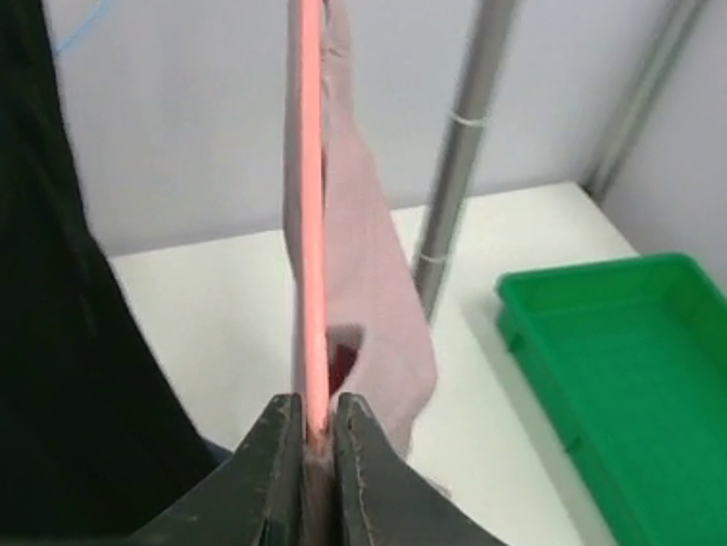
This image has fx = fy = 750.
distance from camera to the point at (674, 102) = 932 mm.
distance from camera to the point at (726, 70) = 862 mm.
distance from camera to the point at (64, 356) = 436 mm.
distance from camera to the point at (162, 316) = 761 mm.
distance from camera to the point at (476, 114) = 427 mm.
